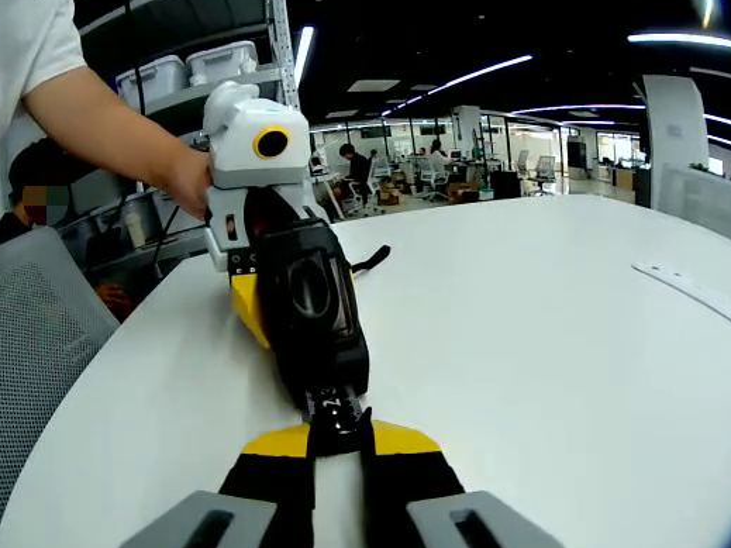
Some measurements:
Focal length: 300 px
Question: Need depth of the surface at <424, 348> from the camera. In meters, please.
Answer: 0.176 m.

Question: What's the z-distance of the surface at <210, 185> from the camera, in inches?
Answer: 8.5 in.

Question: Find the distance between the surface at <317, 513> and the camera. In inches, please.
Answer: 3.3 in.

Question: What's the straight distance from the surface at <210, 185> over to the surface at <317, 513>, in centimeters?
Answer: 23.9 cm.

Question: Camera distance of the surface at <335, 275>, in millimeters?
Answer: 133 mm.

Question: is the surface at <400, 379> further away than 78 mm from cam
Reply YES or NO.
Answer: YES.

